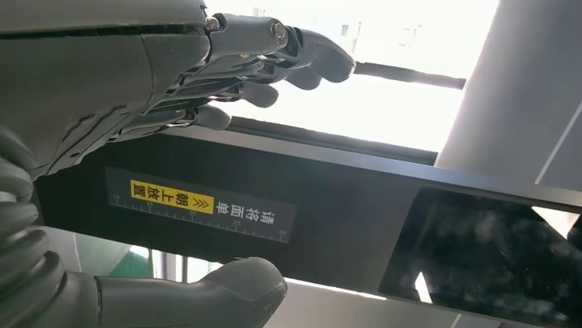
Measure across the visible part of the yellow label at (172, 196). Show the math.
Physical size ≈ 8.5 cm
Edge pixels: (131, 188), (213, 205)
Size in the image = √((213 − 131)² + (205 − 188)²) = 84 px
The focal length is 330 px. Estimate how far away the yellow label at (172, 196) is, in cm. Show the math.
Depth = focal length × physical size / size in the image = 330 × 8.5 / 84 = 33.4 cm
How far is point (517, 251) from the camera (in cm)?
28.7
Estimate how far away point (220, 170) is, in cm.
30.3
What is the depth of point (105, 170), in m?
0.325
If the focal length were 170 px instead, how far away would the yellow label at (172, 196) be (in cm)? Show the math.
Depth = focal length × physical size / size in the image = 170 × 8.5 / 84 = 17.2 cm
